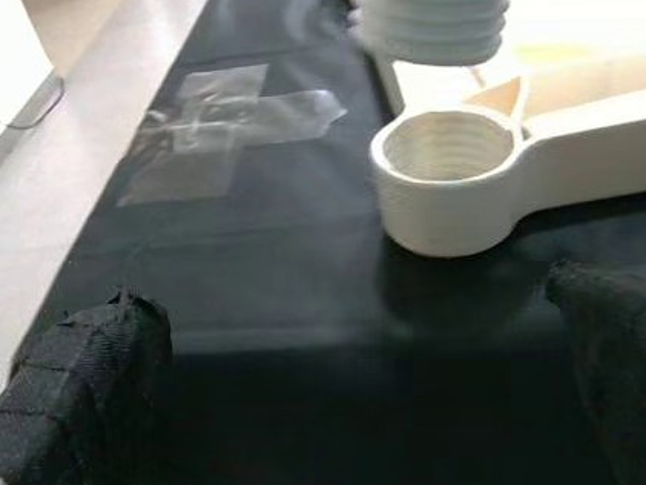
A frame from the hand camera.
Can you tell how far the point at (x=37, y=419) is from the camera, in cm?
6.6 cm
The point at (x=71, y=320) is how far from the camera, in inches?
3.3 in
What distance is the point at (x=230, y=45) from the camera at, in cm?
45.5 cm
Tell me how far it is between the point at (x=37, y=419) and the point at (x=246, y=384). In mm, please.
169 mm
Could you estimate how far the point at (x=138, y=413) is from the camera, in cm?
8.5 cm
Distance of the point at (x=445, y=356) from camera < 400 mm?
yes
